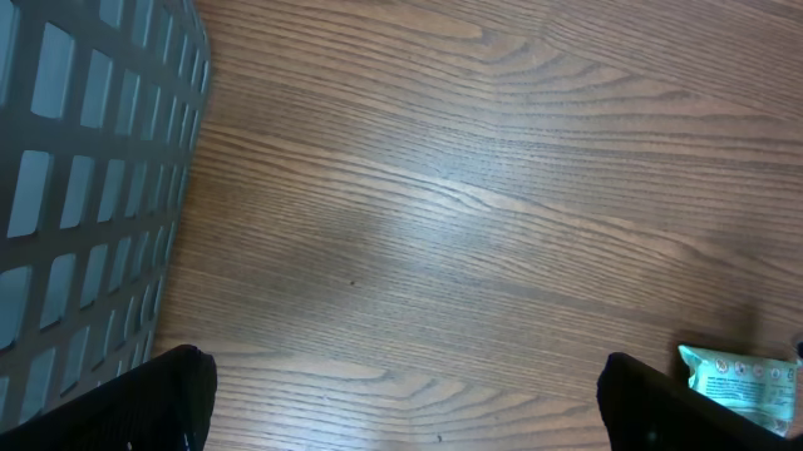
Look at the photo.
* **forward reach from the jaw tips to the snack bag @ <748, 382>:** 7.4in
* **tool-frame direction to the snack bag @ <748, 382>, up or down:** down
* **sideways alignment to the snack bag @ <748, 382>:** right: 12.0in
